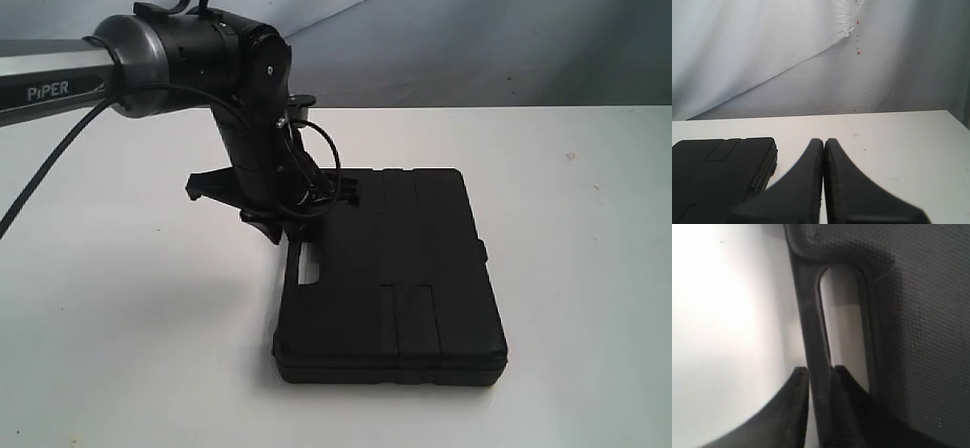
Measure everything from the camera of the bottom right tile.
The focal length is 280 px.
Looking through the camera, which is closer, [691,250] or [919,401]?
[919,401]

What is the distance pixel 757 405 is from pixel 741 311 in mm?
66

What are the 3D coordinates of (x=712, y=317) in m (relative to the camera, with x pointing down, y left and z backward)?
(-0.012, 0.071, -0.179)

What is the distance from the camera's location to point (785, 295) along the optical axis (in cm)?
17.9

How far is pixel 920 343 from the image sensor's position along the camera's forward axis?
0.13 metres

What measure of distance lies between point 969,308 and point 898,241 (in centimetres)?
4.5

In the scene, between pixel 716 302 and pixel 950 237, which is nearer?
pixel 950 237

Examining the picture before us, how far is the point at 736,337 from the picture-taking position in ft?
0.60

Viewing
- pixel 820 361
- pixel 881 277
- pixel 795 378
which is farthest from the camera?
pixel 820 361

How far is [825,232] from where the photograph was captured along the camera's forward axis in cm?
11.4

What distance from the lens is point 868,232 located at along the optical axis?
0.378ft

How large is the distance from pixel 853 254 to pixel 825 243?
13 millimetres

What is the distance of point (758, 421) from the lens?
0.07 m

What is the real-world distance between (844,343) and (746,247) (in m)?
0.09

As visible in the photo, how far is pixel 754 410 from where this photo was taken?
0.641 feet

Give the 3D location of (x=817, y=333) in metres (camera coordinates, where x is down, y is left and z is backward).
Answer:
(-0.001, 0.002, -0.142)

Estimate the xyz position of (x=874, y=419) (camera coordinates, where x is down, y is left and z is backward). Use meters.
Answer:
(0.023, -0.014, -0.077)

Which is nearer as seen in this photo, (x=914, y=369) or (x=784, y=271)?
(x=914, y=369)

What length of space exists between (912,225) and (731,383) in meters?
0.15

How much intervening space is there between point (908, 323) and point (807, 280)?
0.05 m

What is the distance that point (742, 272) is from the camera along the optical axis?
174mm

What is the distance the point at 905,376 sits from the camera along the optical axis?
0.438 feet

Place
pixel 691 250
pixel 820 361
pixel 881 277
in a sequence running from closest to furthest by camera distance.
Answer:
1. pixel 881 277
2. pixel 820 361
3. pixel 691 250
